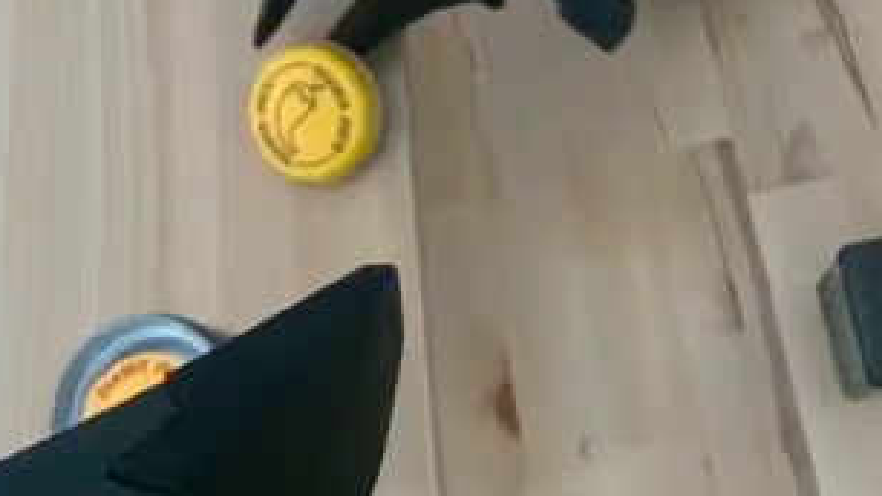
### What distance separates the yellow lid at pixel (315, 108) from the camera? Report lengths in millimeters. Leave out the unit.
336

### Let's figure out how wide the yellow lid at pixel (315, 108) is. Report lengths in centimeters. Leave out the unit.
5.0

